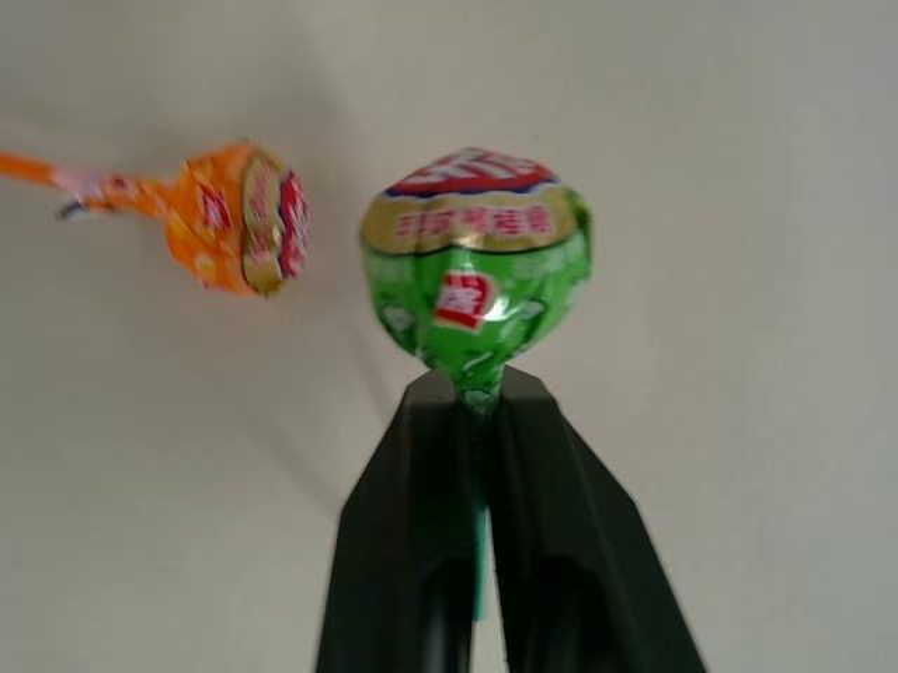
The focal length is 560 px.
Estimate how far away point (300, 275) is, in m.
0.12
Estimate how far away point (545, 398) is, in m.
0.08
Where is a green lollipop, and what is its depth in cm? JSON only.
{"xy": [474, 274], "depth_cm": 6.8}
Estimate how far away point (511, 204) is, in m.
0.07
